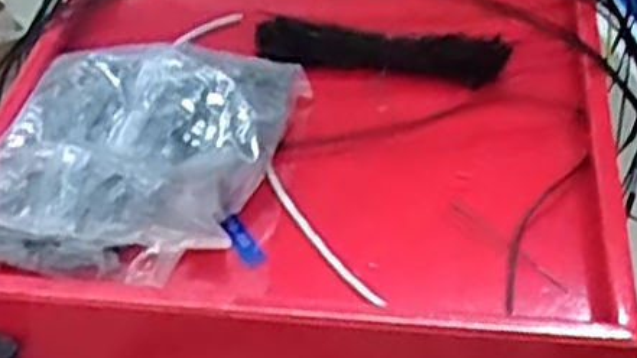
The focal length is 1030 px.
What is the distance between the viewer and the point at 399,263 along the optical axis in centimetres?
70.5

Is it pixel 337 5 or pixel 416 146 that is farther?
pixel 337 5

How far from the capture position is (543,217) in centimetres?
65.9

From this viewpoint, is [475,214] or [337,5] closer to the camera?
[475,214]

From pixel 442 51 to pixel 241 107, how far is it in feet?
0.60

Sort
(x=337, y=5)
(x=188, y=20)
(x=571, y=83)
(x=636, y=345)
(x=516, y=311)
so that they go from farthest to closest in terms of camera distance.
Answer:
(x=188, y=20)
(x=337, y=5)
(x=571, y=83)
(x=516, y=311)
(x=636, y=345)

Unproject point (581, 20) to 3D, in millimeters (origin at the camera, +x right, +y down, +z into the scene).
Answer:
(202, -121, 787)

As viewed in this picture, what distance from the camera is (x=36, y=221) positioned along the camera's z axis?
0.55 metres

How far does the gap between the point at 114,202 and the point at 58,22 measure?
12.12 inches

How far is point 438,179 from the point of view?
0.69 m

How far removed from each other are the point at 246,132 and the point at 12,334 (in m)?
0.18

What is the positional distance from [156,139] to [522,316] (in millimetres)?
255

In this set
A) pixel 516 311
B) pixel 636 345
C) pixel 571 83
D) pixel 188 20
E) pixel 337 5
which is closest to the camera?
pixel 636 345

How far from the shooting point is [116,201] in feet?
1.78

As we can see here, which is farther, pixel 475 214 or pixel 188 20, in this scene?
pixel 188 20

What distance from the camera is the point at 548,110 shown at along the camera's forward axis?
747mm

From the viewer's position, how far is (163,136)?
641 millimetres

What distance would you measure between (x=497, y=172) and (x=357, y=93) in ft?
0.40

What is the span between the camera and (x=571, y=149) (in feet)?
2.30

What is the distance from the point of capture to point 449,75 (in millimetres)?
781

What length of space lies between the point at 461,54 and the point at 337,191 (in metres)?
0.15

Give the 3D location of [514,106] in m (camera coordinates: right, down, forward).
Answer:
(0.145, -0.054, 0.757)

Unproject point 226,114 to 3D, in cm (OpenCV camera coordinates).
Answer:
(-5.8, -4.1, 65.8)
